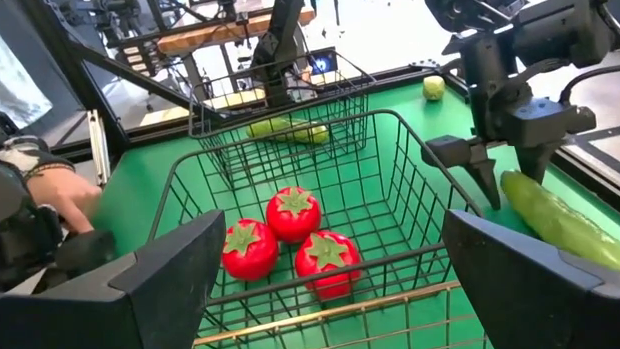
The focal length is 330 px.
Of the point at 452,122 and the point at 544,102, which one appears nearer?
the point at 544,102

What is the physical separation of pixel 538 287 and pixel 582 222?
34.1 cm

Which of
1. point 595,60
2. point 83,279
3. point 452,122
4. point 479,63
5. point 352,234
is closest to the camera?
point 83,279

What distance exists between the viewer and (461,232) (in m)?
0.096

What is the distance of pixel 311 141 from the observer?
0.613 m

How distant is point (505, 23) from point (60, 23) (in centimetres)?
78.5

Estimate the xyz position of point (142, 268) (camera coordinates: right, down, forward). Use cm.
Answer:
(-3.4, 1.9, 6.7)

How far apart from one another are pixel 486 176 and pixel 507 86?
4.12 inches

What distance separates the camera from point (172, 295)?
73 millimetres

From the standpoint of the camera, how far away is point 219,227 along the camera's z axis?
10.0cm

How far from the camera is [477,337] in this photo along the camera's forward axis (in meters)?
0.299

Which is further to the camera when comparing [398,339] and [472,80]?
[472,80]

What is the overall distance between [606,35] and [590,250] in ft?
0.660

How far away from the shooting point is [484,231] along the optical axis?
8.6 cm

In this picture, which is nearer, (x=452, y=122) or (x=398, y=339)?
(x=398, y=339)

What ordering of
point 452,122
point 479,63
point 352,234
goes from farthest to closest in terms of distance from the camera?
point 452,122, point 352,234, point 479,63

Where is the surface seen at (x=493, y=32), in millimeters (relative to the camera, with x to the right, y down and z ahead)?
(199, -154, 348)

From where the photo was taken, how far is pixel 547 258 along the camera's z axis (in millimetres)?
70

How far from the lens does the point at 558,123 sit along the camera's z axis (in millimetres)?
323

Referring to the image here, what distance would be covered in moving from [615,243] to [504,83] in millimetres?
190

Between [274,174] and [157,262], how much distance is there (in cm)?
51.0

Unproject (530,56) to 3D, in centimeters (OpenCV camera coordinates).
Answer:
(23.3, -12.4, 33.9)

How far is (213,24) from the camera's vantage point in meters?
2.250
